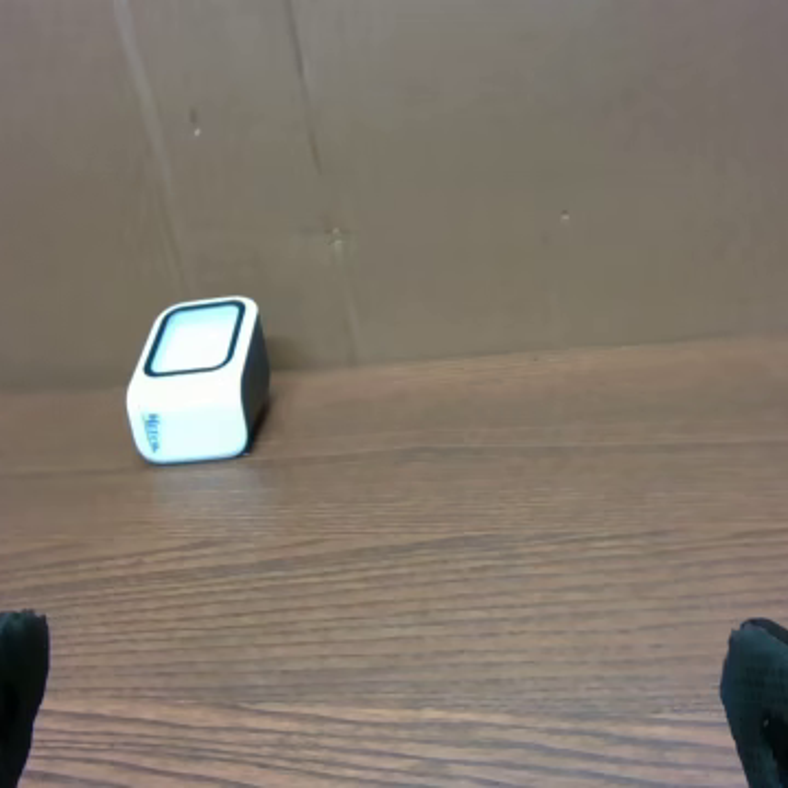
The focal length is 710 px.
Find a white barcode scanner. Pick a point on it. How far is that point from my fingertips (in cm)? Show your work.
Where the fingertips would meet: at (386, 652), depth ~ 9.5 cm
White barcode scanner: at (198, 392), depth ~ 50.8 cm
Ahead = object depth - fingertip depth = 50.8 - 9.5 = 41.3 cm
Right of the fingertips ~ -13.6 cm
Down from the fingertips ~ -3.4 cm
Total distance = sqrt(ahead**2 + right**2 + down**2) = sqrt(41.3**2 + (-13.6)**2 + (-3.4)**2) = 43.6 cm
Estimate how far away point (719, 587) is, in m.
0.335
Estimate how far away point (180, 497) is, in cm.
49.2
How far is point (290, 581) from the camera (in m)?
0.393
